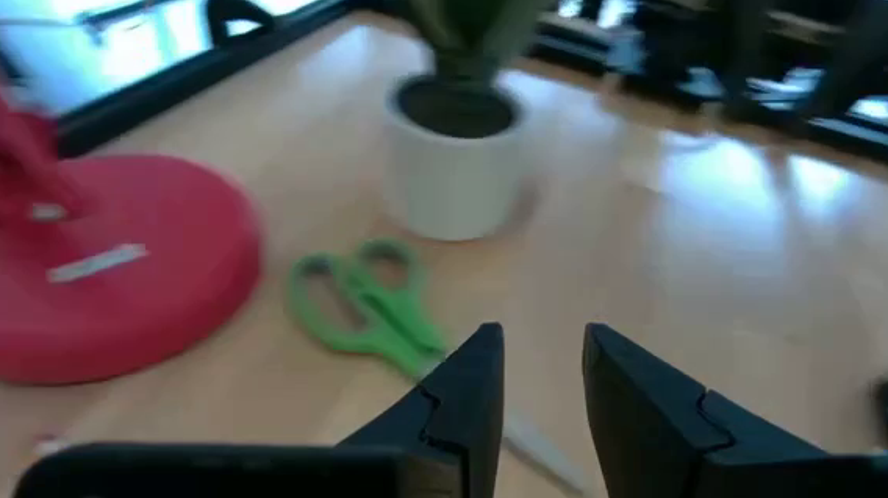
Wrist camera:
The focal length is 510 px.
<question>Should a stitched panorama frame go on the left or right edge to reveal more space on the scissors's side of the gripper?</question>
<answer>Left.</answer>
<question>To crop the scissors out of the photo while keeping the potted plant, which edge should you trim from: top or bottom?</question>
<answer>Bottom.</answer>
